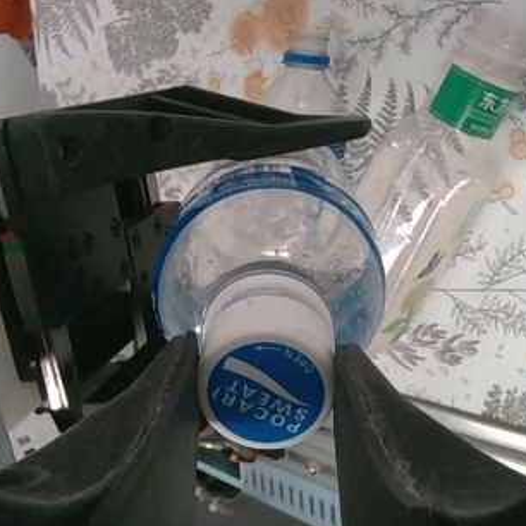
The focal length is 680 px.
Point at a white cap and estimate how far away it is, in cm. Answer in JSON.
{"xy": [269, 334], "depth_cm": 13.0}
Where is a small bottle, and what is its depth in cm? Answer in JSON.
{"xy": [425, 183], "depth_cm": 41.3}
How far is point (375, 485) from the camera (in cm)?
8.7
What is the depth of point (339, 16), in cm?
43.7
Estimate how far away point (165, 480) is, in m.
0.093
